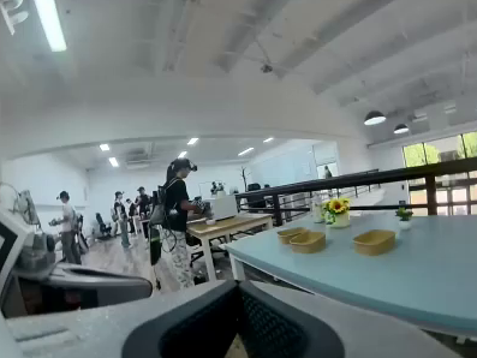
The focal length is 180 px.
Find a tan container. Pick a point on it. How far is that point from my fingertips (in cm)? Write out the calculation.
Where the fingertips would meet: pixel (227, 278), depth ≈ 10.7 cm
Tan container: pixel (304, 244), depth ≈ 70.9 cm
Ahead = object depth − fingertip depth = 70.9 − 10.7 = 60.2 cm
Right of the fingertips ≈ 27.5 cm
Down from the fingertips ≈ 15.9 cm
Straight-line distance = √(ahead² + right² + down²) = √(60.2² + 27.5² + 15.9²) = 68.1 cm
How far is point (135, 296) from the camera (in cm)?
13.6
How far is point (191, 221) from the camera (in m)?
2.182
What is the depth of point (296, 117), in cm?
419.1
